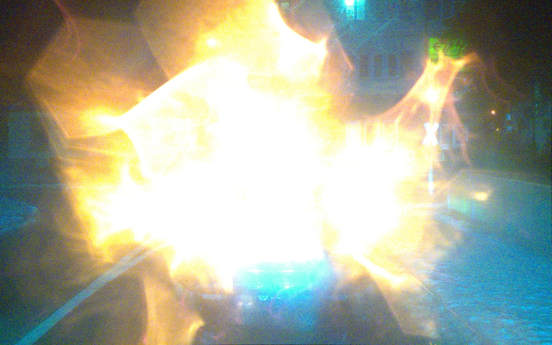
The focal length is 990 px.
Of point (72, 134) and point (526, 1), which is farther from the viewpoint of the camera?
point (72, 134)

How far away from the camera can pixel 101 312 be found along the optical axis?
29.9 ft

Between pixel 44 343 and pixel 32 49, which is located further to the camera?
pixel 32 49

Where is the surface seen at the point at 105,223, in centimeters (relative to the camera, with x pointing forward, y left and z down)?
(5473, 934, 299)

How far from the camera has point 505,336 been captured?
7.51 meters

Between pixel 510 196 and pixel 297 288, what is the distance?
311 inches

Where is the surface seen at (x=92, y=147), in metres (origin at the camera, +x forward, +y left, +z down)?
(54.79, 10.09, -1.17)

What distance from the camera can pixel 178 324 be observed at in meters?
8.58

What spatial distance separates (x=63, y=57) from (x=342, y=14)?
27427 millimetres

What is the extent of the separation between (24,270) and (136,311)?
4226mm

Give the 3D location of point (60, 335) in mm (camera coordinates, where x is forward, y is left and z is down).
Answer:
(8157, 1766, 1368)

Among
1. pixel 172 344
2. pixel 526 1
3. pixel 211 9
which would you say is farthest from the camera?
pixel 211 9

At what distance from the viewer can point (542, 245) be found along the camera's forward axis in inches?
509

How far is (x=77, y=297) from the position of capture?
10044mm

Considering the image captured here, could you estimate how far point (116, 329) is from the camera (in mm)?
8234

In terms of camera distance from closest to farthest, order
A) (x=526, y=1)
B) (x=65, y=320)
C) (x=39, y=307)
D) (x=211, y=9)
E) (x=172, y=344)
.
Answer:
(x=172, y=344) → (x=65, y=320) → (x=39, y=307) → (x=526, y=1) → (x=211, y=9)

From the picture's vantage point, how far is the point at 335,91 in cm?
5344

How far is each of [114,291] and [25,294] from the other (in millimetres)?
979

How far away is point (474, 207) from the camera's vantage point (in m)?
18.3

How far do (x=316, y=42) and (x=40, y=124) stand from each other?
16.2 m

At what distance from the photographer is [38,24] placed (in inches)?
2847

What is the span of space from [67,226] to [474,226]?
40.6 meters

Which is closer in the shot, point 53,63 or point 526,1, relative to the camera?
point 526,1
